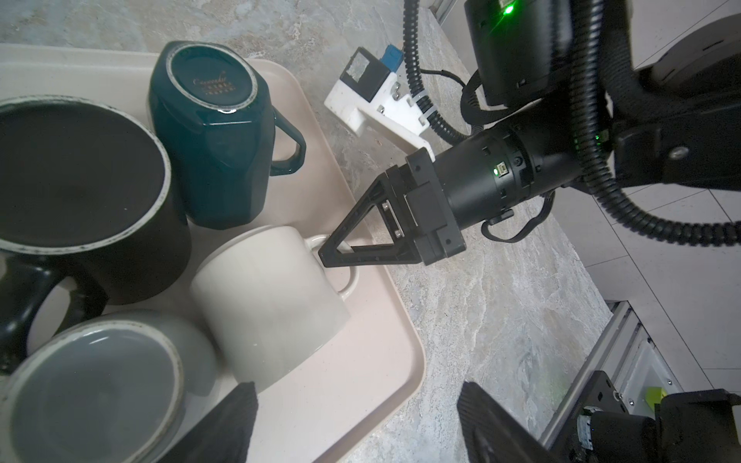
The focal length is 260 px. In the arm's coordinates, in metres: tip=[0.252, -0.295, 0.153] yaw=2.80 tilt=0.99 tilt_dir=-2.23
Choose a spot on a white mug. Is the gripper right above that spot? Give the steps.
White mug: pixel (264, 304)
Where the gripper would land: (286, 382)
Gap right in the image ≈ -0.031 m
Gap up in the image ≈ 0.040 m
Image right, in the arm's axes = (cos(yaw), sin(yaw)) = (cos(2.80), sin(2.80)) = (-0.942, 0.335)
Image up, in the arm's axes = (-sin(yaw), cos(yaw)) = (-0.335, -0.942)
Move = gap right × image right + gap up × image up = -0.031 × (-0.942, 0.335) + 0.040 × (-0.335, -0.942) = (0.016, -0.048) m
New position = tip + move = (0.252, -0.295) + (0.016, -0.048) = (0.268, -0.343) m
Length of the move = √(0.016² + (-0.048)²) = 0.051 m
Lined up (within 0.02 m)? 0.051 ≥ 0.02, so no
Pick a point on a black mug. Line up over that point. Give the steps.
Black mug: pixel (80, 192)
Where the gripper would land: (286, 382)
Gap right in the image ≈ -0.121 m
Gap up in the image ≈ 0.075 m
Image right, in the arm's axes = (cos(yaw), sin(yaw)) = (cos(2.80), sin(2.80)) = (-0.942, 0.335)
Image up, in the arm's axes = (-sin(yaw), cos(yaw)) = (-0.335, -0.942)
Move = gap right × image right + gap up × image up = -0.121 × (-0.942, 0.335) + 0.075 × (-0.335, -0.942) = (0.089, -0.111) m
New position = tip + move = (0.252, -0.295) + (0.089, -0.111) = (0.341, -0.406) m
Length of the move = √(0.089² + (-0.111)²) = 0.142 m
Lined up before the move (within 0.02 m)? 0.142 ≥ 0.02, so no
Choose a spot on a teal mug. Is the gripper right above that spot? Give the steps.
Teal mug: pixel (212, 132)
Where the gripper would land: (286, 382)
Gap right in the image ≈ -0.076 m
Gap up in the image ≈ 0.119 m
Image right, in the arm's axes = (cos(yaw), sin(yaw)) = (cos(2.80), sin(2.80)) = (-0.942, 0.335)
Image up, in the arm's axes = (-sin(yaw), cos(yaw)) = (-0.335, -0.942)
Move = gap right × image right + gap up × image up = -0.076 × (-0.942, 0.335) + 0.119 × (-0.335, -0.942) = (0.032, -0.138) m
New position = tip + move = (0.252, -0.295) + (0.032, -0.138) = (0.284, -0.433) m
Length of the move = √(0.032² + (-0.138)²) = 0.142 m
Lined up (within 0.02 m)? 0.142 ≥ 0.02, so no
